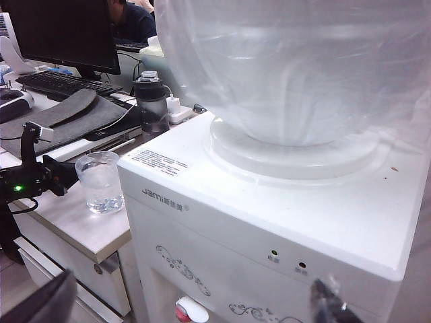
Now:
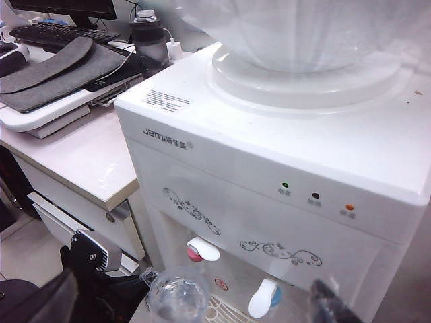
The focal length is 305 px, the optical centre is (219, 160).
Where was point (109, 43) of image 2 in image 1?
[111, 95]
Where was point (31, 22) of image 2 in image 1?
[37, 70]
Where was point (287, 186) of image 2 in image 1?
[276, 253]
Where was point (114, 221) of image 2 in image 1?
[101, 272]
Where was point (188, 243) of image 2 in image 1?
[177, 303]
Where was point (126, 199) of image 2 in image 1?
[116, 251]
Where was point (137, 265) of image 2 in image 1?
[121, 320]
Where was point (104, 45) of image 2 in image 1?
[107, 97]
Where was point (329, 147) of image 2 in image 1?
[314, 218]
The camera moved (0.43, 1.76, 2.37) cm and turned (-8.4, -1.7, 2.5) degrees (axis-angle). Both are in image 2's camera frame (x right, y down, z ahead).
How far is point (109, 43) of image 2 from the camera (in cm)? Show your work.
In image 1: (111, 95)
Lens distortion: small
Corrected for the turn = (111, 95) rotated by (8.4, 1.7, -2.5) degrees = (113, 52)
Disparity in y = 52 - 43 = 9 px, too small to triangulate
Depth by eye ≈ 94.8 cm
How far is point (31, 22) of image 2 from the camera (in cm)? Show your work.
In image 1: (37, 70)
Lens distortion: small
Corrected for the turn = (37, 70) rotated by (8.4, 1.7, -2.5) degrees = (35, 29)
Disparity in y = 29 - 22 = 7 px, too small to triangulate
Depth by eye ≈ 115.0 cm
